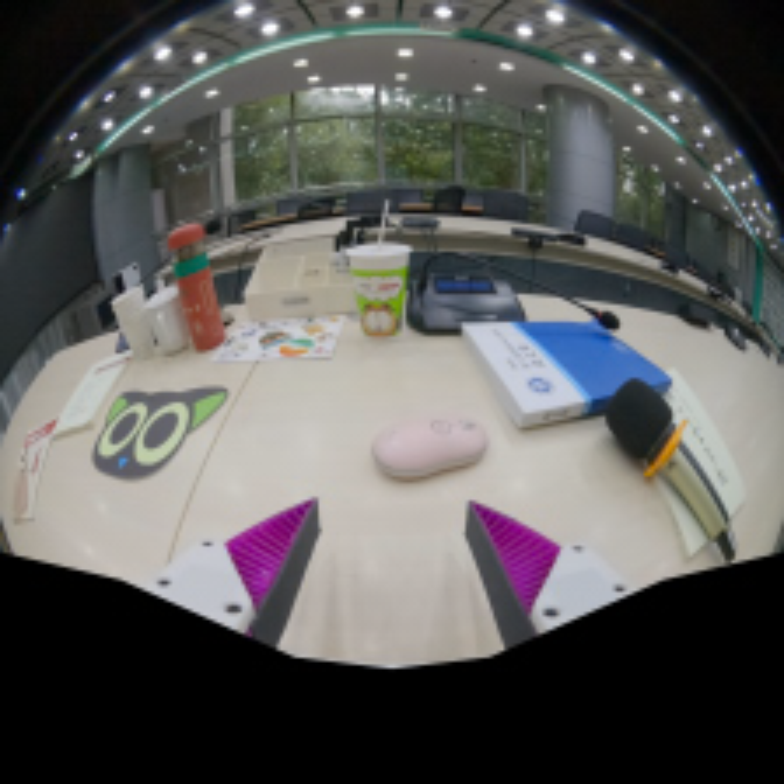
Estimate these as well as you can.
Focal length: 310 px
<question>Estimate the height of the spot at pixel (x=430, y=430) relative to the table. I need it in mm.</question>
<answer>30 mm</answer>
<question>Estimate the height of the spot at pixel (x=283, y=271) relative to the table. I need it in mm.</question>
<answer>73 mm</answer>
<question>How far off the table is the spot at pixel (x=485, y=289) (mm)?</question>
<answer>47 mm</answer>
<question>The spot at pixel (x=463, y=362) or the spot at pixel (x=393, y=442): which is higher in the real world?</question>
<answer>the spot at pixel (x=393, y=442)</answer>
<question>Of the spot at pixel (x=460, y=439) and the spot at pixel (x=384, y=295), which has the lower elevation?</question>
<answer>the spot at pixel (x=460, y=439)</answer>
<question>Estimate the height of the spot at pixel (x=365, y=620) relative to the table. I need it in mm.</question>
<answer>0 mm</answer>
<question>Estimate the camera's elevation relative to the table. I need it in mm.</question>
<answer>220 mm</answer>
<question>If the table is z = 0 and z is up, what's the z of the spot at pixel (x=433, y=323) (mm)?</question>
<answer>16 mm</answer>
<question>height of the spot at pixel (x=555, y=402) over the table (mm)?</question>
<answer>27 mm</answer>
